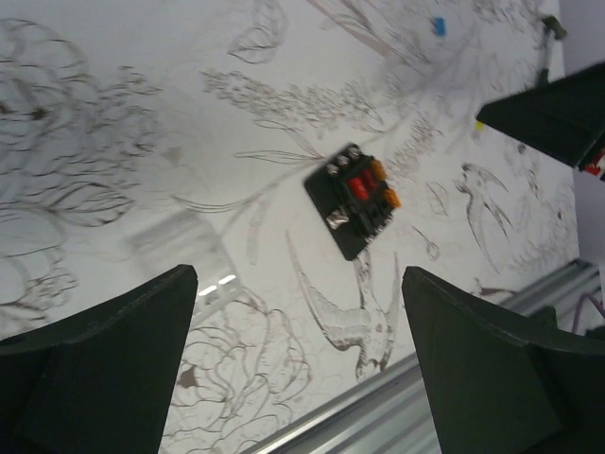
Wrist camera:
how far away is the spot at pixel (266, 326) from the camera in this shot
11.4 inches
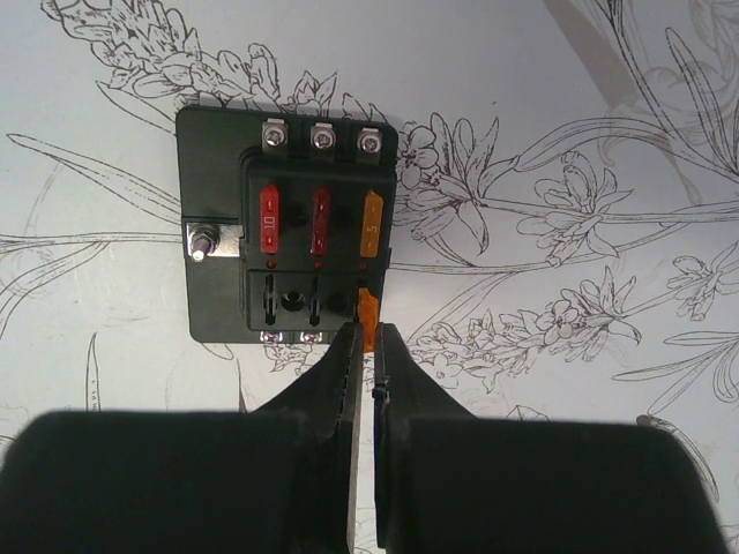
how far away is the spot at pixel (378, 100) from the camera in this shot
5.8 inches
